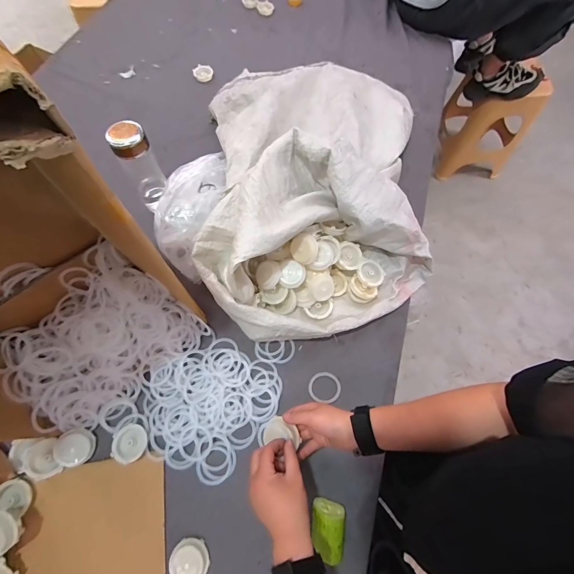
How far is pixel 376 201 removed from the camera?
0.570 metres

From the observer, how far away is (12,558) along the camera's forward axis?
17.91 inches

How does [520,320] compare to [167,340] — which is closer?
[167,340]

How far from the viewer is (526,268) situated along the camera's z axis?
1.551 metres

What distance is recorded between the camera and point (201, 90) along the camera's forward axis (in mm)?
926

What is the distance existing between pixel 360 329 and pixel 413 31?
1106 mm

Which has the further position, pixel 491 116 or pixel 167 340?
pixel 491 116

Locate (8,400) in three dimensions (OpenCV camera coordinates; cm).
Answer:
(-41.9, 17.1, 46.1)

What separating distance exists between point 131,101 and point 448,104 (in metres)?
1.681

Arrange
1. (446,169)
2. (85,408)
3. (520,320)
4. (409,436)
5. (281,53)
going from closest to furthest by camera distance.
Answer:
(409,436) < (85,408) < (281,53) < (520,320) < (446,169)

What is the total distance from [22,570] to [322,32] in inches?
60.75

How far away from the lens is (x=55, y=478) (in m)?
0.492

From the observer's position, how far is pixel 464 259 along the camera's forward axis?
1532 mm

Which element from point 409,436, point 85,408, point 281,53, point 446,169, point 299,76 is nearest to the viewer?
point 409,436

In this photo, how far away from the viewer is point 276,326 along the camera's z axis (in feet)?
1.789

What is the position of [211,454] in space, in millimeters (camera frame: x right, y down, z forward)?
(-129, 287, 525)

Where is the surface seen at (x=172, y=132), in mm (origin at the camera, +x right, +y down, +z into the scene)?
(-305, -411, 816)

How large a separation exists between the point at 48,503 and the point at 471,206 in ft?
6.527

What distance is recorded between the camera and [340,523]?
0.462m

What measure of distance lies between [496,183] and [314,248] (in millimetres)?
1694

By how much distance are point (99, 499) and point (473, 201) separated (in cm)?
195.6

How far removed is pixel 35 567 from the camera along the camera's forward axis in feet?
1.521

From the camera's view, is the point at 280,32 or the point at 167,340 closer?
the point at 167,340
